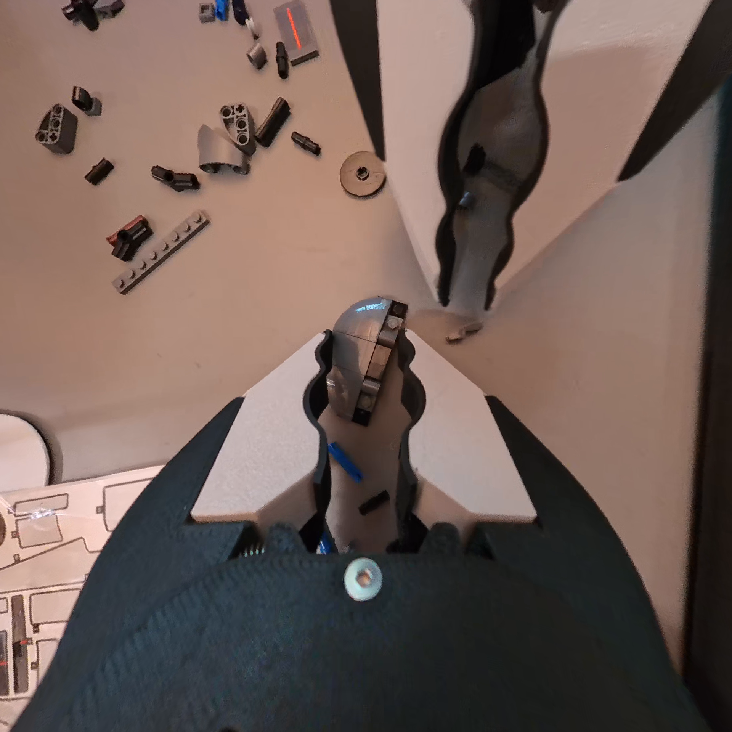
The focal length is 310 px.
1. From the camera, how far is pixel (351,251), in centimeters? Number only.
16.1
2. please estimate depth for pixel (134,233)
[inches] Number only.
6.6
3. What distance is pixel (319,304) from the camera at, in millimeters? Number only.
162
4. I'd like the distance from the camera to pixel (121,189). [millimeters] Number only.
176
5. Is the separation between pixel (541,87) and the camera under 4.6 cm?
no
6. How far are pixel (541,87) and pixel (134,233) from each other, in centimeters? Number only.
19.2
